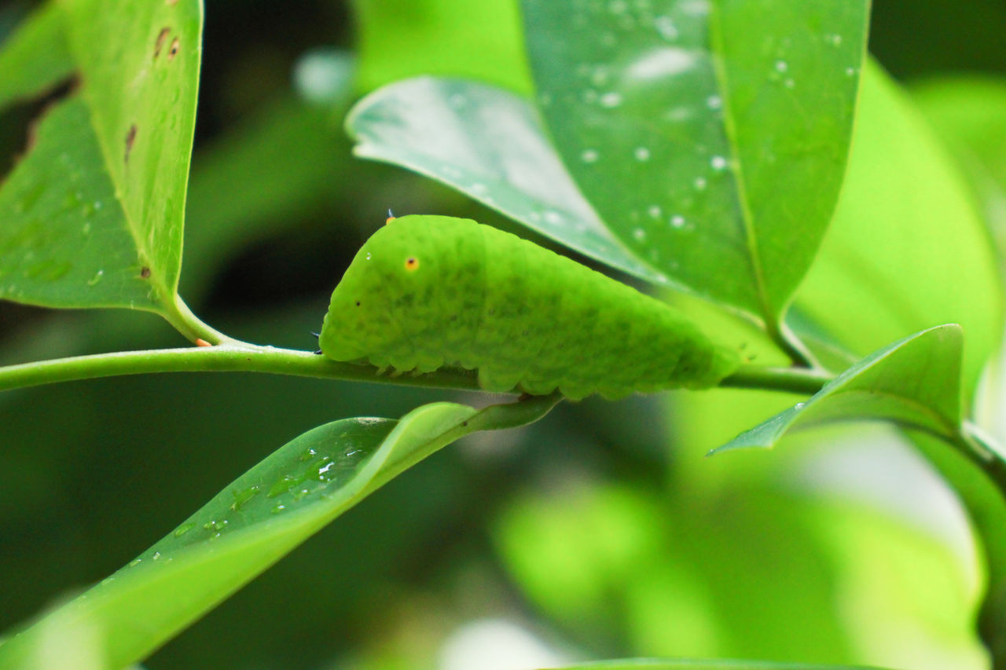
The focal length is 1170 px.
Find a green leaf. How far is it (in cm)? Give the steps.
Position in the image: (485, 159)
Edge pixels: (376, 93), (666, 276)
Span in pixels = √((666 - 376)² + (276 - 93)²) = 343 px
True span ≈ 3.5 cm
Depth = focal length · true span / span in pixels = 1170 · 3.5 / 343 = 11.9 cm
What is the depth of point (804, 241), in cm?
10.1
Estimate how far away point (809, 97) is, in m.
0.10
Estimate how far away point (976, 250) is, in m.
0.12
